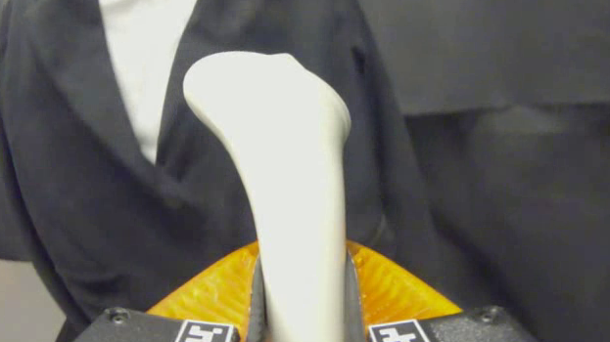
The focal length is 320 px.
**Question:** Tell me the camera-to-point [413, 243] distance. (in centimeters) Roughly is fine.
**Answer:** 34

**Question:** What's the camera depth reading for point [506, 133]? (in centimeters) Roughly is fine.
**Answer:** 41

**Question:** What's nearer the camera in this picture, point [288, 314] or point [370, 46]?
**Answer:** point [288, 314]

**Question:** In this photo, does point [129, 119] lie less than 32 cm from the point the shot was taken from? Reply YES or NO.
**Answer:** YES

